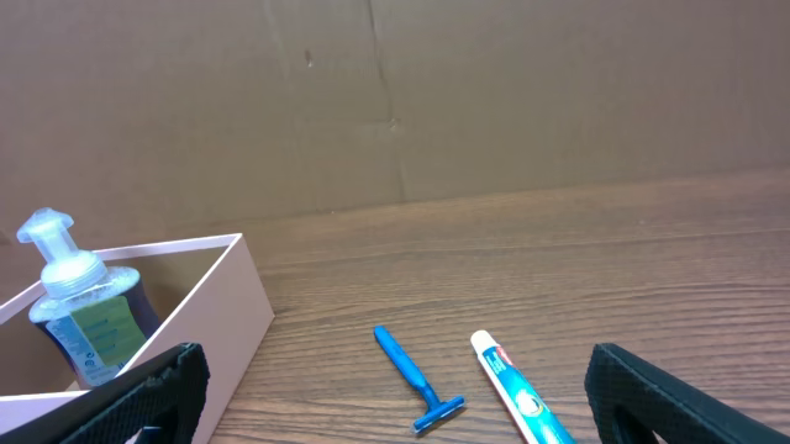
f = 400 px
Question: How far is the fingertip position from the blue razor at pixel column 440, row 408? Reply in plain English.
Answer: Right now, the blue razor at pixel column 440, row 408 is 8.5 inches from the gripper tips.

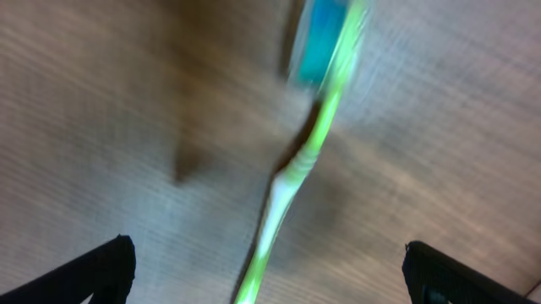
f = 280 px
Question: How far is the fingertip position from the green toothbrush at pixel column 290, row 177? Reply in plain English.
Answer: Right now, the green toothbrush at pixel column 290, row 177 is 1.4 inches from the gripper tips.

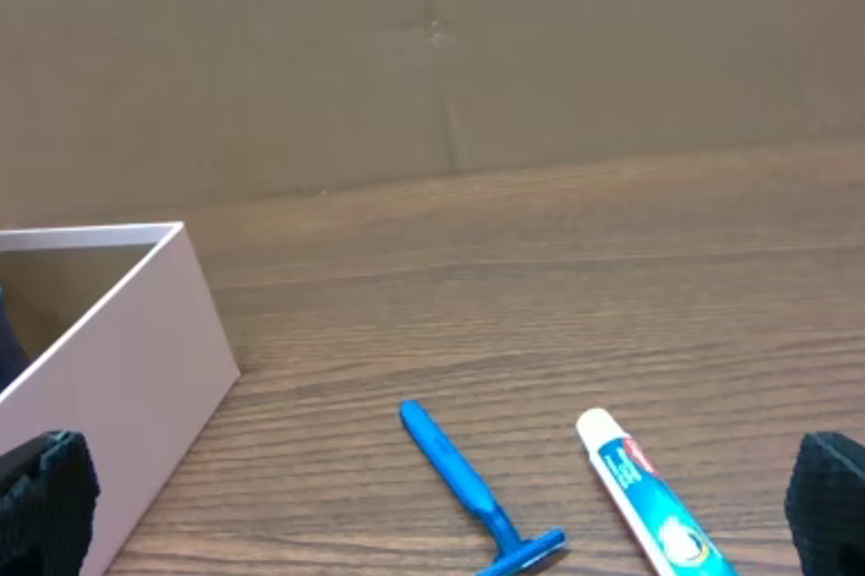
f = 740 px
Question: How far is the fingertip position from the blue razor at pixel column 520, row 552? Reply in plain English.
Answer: Right now, the blue razor at pixel column 520, row 552 is 8.5 inches from the gripper tips.

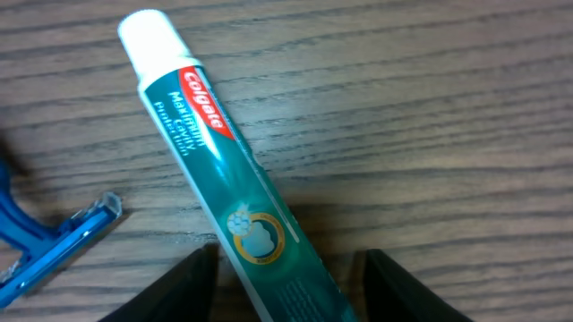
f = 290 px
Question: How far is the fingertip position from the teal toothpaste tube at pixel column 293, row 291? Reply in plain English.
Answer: Right now, the teal toothpaste tube at pixel column 293, row 291 is 0.4 inches from the gripper tips.

